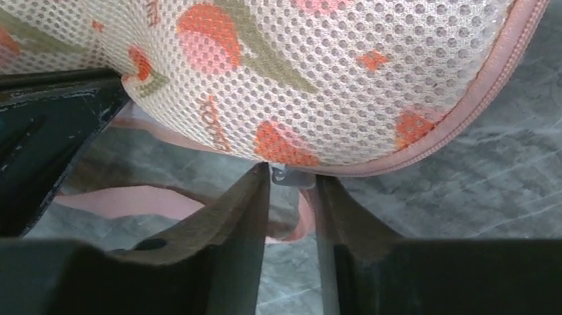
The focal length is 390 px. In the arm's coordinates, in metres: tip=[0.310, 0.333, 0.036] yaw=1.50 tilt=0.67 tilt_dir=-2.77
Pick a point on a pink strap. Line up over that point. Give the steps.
Pink strap: pixel (112, 203)
Going straight down, the gripper lands at: (290, 172)
Offset right in the picture ≈ -0.112 m
Offset up in the picture ≈ -0.041 m
Picture right, in the arm's axes = (cos(yaw), sin(yaw)) = (cos(1.50), sin(1.50)) = (0.071, 0.997)
Picture up, in the arm's axes = (-sin(yaw), cos(yaw)) = (-0.997, 0.071)
Move = offset right × picture right + offset up × picture up = -0.112 × (0.071, 0.997) + (-0.041) × (-0.997, 0.071) = (0.033, -0.115) m
Goal = tip + move = (0.310, 0.333) + (0.033, -0.115) = (0.343, 0.218) m
Distance to move = √(0.033² + (-0.115)²) = 0.120 m
Lined up before the move (within 0.02 m)? 0.120 ≥ 0.02, so no
